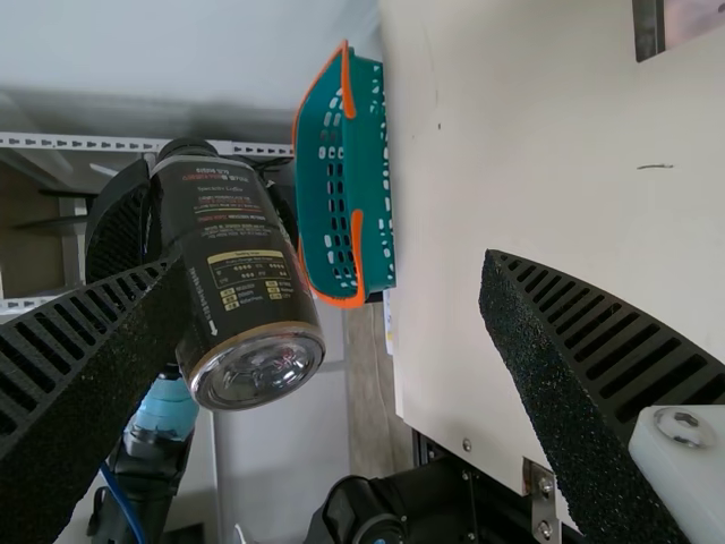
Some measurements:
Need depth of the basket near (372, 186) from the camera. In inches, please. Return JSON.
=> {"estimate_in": 23.6}
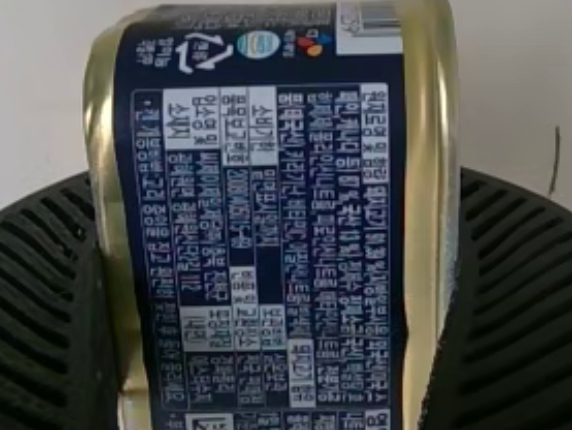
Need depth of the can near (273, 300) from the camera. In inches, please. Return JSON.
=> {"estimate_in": 4.1}
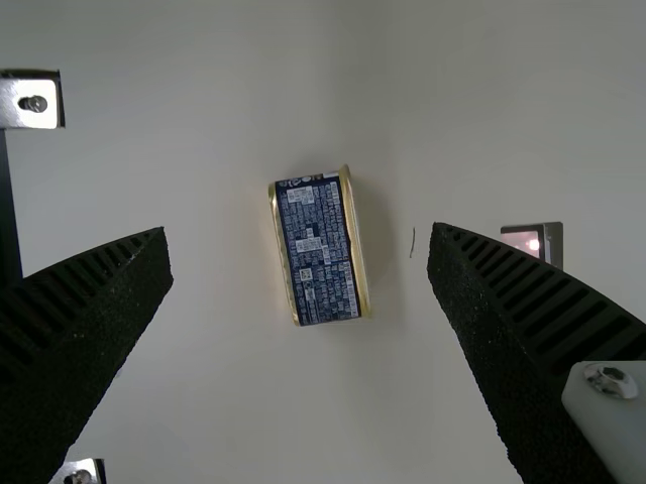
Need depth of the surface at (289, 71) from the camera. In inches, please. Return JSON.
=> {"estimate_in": 11.0}
